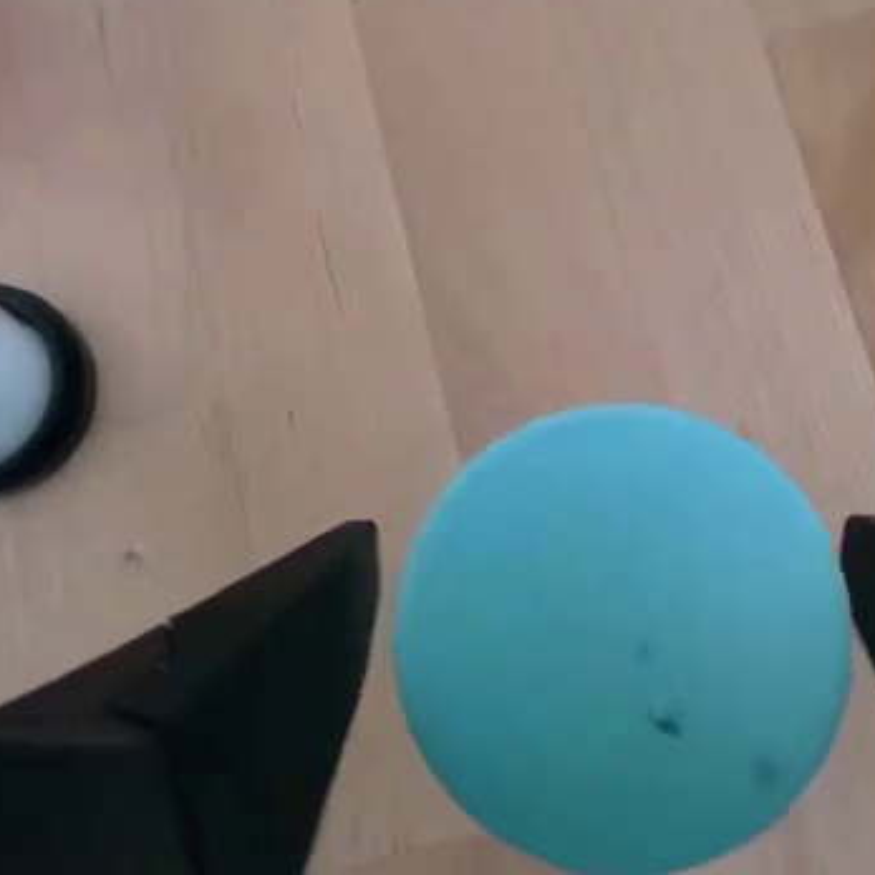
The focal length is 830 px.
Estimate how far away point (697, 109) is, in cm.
19.2
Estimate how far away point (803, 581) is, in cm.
7.8
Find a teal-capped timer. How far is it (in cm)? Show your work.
Position in the image: (624, 614)
Edges: (394, 640), (848, 640)
Size in pixels = 848 - 394 = 454 px
Physical size: about 4.3 cm
Depth = focal length * physical size / size in pixels = 830 * 4.3 / 454 = 7.9 cm
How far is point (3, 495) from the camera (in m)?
0.174
